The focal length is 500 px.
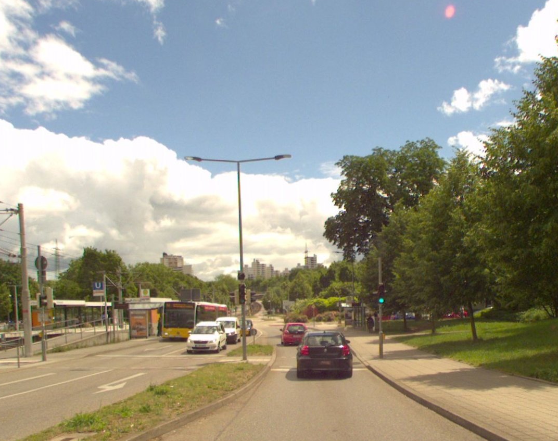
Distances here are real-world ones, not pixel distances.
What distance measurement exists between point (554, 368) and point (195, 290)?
49.4 metres

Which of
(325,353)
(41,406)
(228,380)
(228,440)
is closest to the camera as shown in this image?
(228,440)

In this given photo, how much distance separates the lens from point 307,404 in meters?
9.84

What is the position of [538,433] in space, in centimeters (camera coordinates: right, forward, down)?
(337, 589, 268)

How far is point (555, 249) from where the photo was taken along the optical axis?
13.3 metres

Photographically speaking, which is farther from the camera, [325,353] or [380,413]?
[325,353]

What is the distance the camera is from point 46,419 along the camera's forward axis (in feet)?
29.0

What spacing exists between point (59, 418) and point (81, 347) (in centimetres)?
2224

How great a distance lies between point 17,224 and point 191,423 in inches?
755

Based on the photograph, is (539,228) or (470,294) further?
(470,294)

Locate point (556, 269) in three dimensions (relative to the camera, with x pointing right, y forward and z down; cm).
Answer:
(833, 1450, 143)

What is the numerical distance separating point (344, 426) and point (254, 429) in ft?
4.67

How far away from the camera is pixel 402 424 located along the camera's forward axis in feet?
24.7

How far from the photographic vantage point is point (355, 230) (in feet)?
168

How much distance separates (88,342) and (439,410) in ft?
88.0

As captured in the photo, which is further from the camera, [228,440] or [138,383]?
[138,383]

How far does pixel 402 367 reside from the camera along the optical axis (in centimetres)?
1557

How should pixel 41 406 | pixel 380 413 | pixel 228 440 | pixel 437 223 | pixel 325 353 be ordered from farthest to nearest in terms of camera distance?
pixel 437 223
pixel 325 353
pixel 41 406
pixel 380 413
pixel 228 440

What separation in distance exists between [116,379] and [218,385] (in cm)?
511

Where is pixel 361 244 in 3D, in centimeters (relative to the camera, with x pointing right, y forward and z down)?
(895, 5425, 270)

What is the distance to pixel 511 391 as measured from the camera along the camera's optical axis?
31.1ft

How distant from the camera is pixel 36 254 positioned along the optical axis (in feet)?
71.6

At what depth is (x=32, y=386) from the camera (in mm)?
14021
